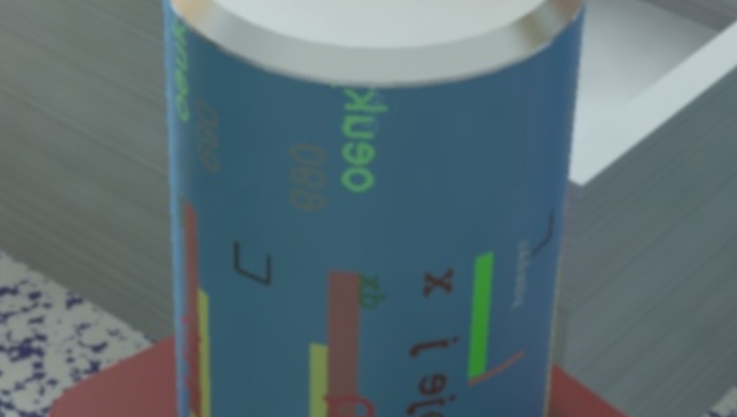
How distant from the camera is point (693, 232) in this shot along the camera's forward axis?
1.738 feet

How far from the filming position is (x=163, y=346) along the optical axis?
44.8 cm

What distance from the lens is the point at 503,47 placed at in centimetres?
34.5

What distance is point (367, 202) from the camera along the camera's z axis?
13.89 inches

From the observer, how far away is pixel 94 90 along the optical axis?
57.1 centimetres

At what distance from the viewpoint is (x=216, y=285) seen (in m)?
0.378

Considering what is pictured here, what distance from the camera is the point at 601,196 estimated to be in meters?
0.479

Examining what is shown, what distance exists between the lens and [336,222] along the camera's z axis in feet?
1.168
